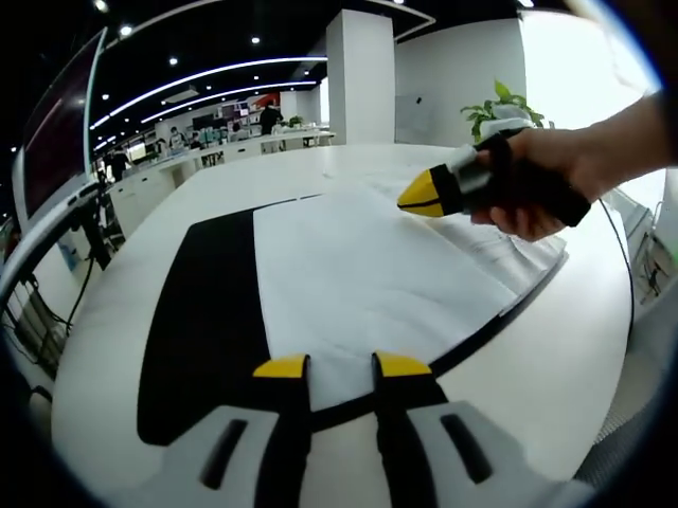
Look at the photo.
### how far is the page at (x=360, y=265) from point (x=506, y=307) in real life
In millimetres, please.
Approximately 130 mm

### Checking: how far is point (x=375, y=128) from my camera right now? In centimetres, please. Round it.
Approximately 263 cm

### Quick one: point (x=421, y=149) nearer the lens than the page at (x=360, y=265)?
No

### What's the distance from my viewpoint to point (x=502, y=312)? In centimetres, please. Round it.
Approximately 13 cm

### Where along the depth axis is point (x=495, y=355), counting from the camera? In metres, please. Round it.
Approximately 0.11 m

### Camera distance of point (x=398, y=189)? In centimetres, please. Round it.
Approximately 34 cm

